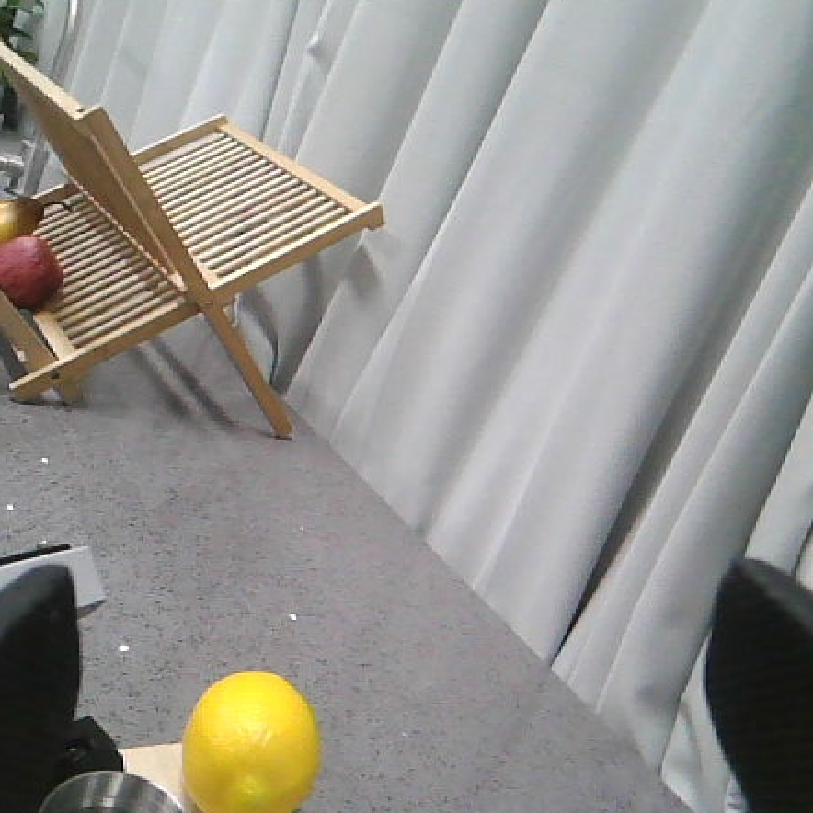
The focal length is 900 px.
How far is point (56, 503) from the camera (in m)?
0.678
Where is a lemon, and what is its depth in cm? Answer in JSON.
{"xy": [252, 738], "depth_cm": 41.1}
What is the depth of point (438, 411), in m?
0.886
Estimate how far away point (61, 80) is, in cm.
169.6
